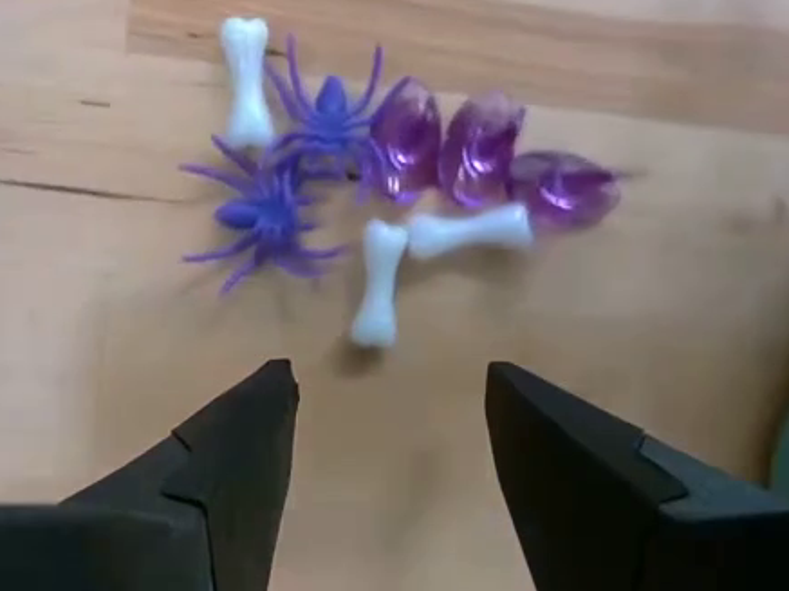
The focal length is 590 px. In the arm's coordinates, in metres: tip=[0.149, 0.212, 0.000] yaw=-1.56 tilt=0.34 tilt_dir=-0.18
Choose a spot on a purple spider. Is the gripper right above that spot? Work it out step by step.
Purple spider: pixel (259, 214)
Where the gripper would land: (388, 379)
Offset right in the image ≈ -0.027 m
Offset up in the image ≈ 0.034 m
Image right, in the arm's axes = (cos(yaw), sin(yaw)) = (cos(-1.56), sin(-1.56)) = (0.011, -1.000)
Image up, in the arm's axes = (-sin(yaw), cos(yaw)) = (1.000, 0.011)
Move = offset right × image right + offset up × image up = -0.027 × (0.011, -1.000) + 0.034 × (1.000, 0.011) = (0.034, 0.027) m
New position = tip + move = (0.149, 0.212) + (0.034, 0.027) = (0.183, 0.239) m
Length of the move = √(0.034² + 0.027²) = 0.043 m
Lined up (within 0.02 m)? 0.043 ≥ 0.02, so no
